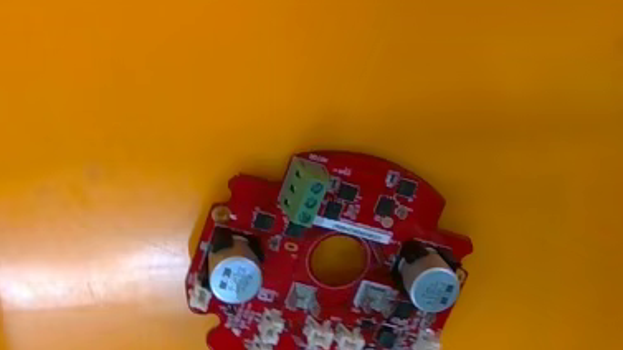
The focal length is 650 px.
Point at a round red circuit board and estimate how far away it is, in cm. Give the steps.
Location: (304, 299)
Opposite edges: (198, 235), (450, 311)
Span in the image = √((450 − 198)² + (311 − 235)²) = 263 px
Physical span ≈ 8.3 cm
Depth = focal length × physical span / span in the image = 650 × 8.3 / 263 = 20.5 cm
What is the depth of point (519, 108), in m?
0.202
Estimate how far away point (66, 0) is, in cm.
18.1
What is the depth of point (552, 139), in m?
0.207
